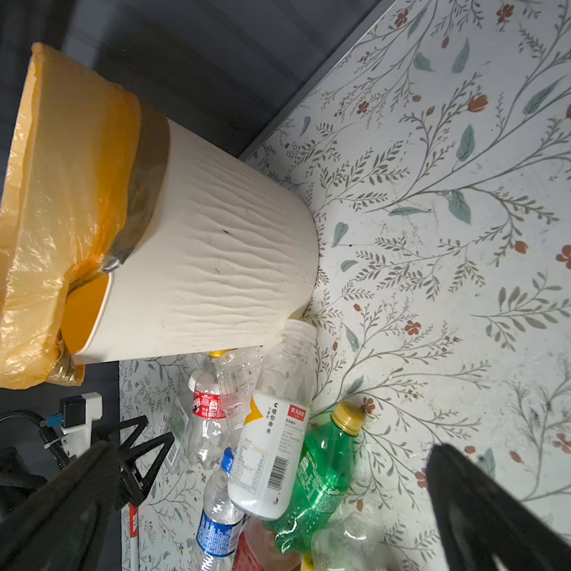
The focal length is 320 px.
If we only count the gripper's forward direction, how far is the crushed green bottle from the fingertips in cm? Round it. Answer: 15 cm
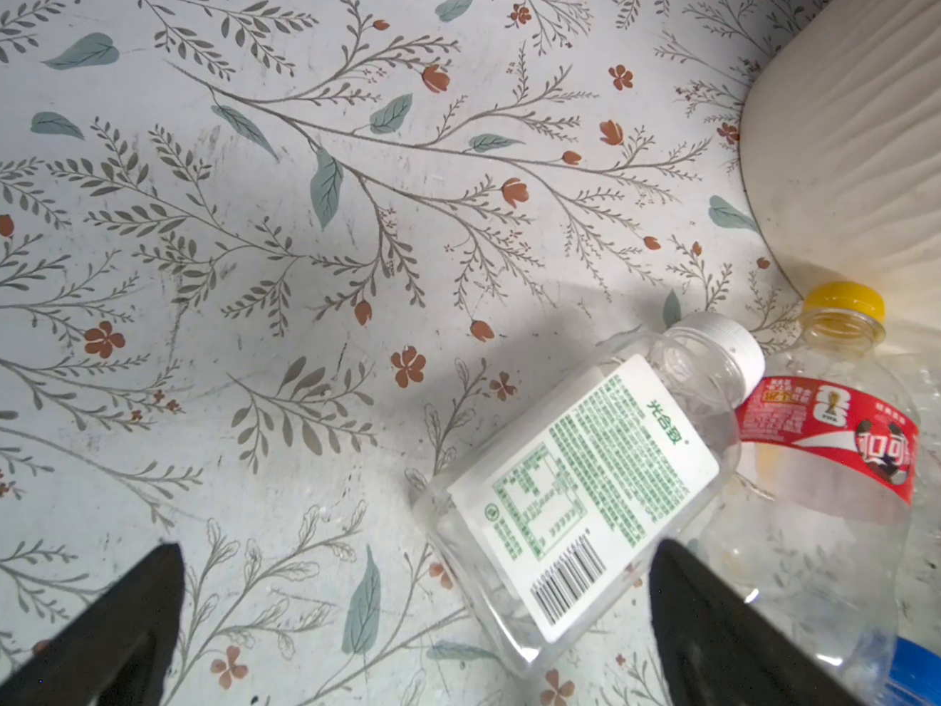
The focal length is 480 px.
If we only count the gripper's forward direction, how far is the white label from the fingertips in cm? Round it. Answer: 6 cm
